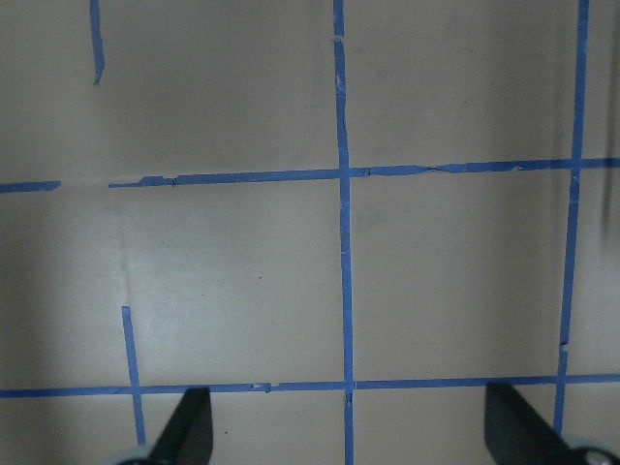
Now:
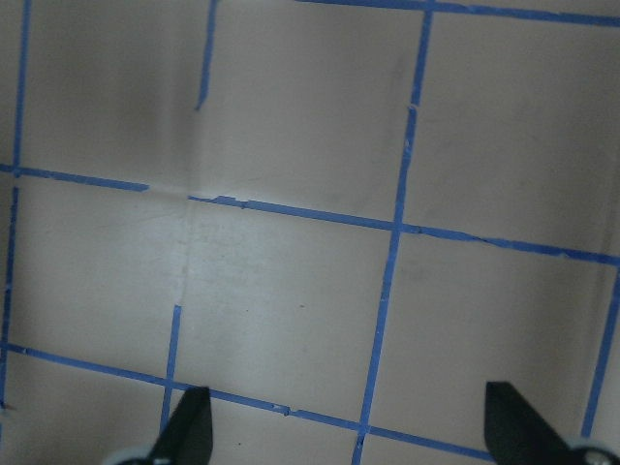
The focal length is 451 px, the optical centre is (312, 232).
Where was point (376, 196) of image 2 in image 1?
[316, 144]
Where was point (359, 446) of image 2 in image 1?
[349, 403]
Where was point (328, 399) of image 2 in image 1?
[309, 366]
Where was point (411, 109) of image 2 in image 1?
[336, 42]
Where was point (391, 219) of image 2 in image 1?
[337, 166]
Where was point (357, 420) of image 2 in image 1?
[342, 379]
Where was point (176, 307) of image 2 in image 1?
[124, 308]
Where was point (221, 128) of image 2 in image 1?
[127, 99]
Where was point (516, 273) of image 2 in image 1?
[474, 197]
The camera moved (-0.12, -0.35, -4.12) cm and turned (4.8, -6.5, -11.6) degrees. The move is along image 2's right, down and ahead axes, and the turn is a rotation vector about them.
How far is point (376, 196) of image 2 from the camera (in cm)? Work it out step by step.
Same point in image 1: (316, 144)
Lens distortion: small
Corrected for the turn = (316, 144) rotated by (-4.8, 6.5, 11.6) degrees = (381, 190)
Parallax in y = 190 - 196 = -6 px, too small to triangulate
Depth: about 50.9 cm
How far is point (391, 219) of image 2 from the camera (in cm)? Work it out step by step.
Same point in image 1: (337, 166)
Lens distortion: small
Corrected for the turn = (337, 166) rotated by (-4.8, 6.5, 11.6) degrees = (397, 215)
Parallax in x = 397 - 391 = 6 px, too small to triangulate
Depth: about 50.9 cm
